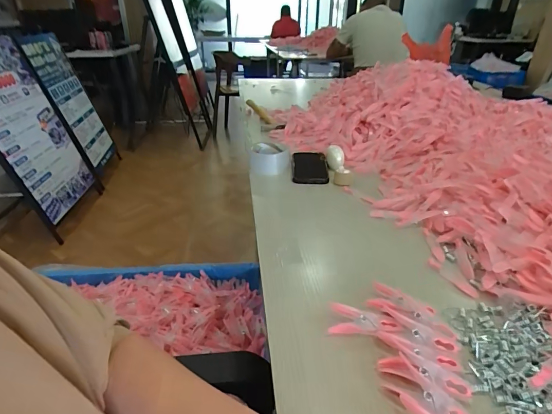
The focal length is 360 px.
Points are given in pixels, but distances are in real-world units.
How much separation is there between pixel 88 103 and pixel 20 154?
0.731 meters

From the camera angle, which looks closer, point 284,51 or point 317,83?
point 317,83

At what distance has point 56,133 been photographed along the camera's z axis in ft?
6.089

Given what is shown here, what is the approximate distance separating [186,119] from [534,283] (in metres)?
2.575

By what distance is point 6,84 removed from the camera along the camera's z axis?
1671 millimetres

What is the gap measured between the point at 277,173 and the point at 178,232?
49.17 inches

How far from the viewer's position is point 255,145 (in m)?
0.760

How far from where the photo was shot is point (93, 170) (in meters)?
2.056

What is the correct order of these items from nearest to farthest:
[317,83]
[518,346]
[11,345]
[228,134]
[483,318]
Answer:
[11,345] → [518,346] → [483,318] → [317,83] → [228,134]

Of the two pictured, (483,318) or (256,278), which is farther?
(256,278)

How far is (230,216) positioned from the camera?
70.92 inches

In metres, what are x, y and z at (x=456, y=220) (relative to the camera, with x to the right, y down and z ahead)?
(0.270, 0.020, 0.537)

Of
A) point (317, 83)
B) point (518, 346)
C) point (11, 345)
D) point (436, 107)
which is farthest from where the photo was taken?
point (317, 83)

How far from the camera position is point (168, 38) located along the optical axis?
2.394m

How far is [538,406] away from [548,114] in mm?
885

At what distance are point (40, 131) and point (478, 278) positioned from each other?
1977 millimetres

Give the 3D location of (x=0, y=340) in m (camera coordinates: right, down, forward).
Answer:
(-0.147, 0.071, 0.191)

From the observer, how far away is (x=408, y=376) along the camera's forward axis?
326 millimetres

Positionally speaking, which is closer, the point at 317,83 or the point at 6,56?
the point at 317,83

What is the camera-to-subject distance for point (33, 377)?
19.9cm

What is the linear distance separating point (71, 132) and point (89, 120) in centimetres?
19.7

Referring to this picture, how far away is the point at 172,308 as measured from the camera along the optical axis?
83.7 centimetres

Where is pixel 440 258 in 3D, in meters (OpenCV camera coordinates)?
(0.229, 0.071, 0.502)
